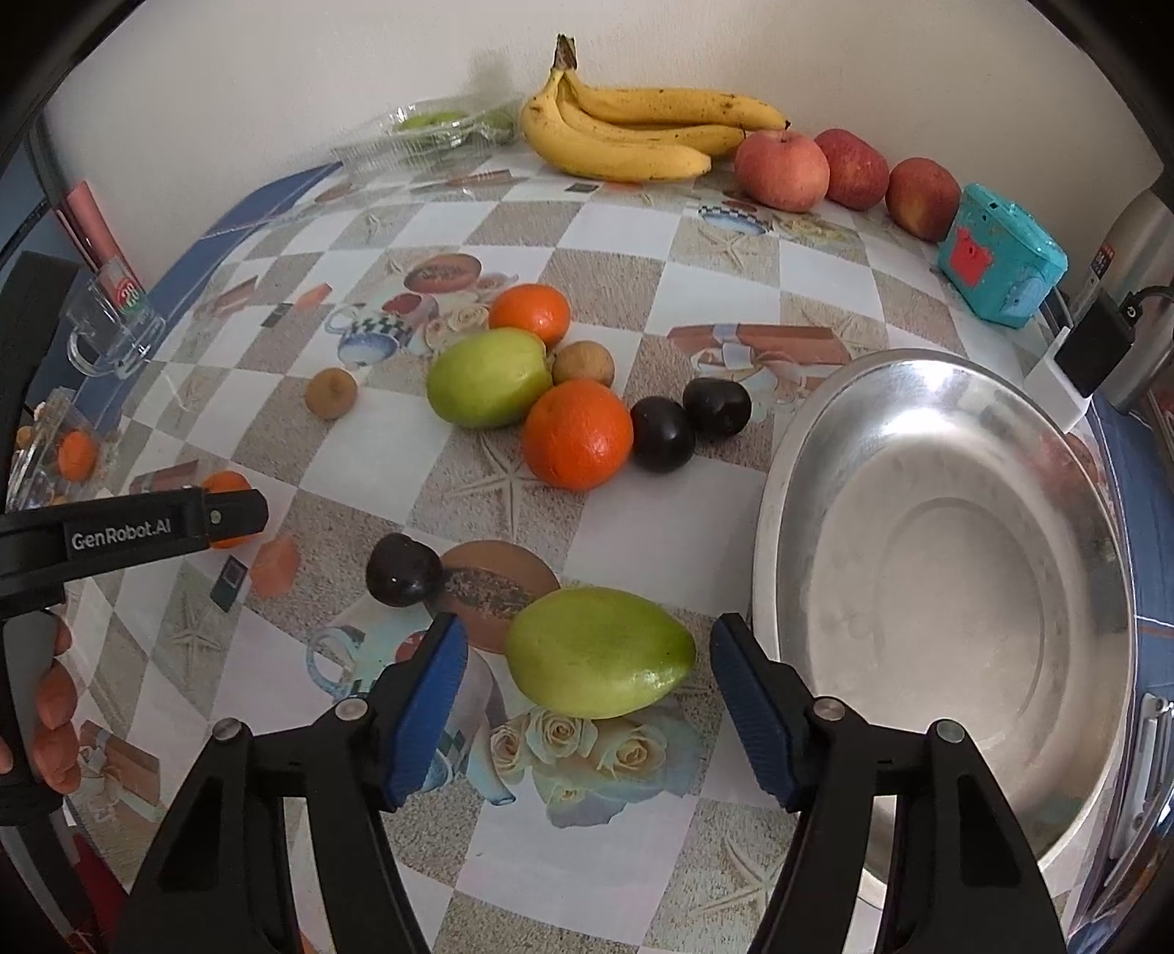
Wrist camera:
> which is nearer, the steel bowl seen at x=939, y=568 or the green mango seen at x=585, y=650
green mango
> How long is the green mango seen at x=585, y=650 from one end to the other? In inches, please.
2.0
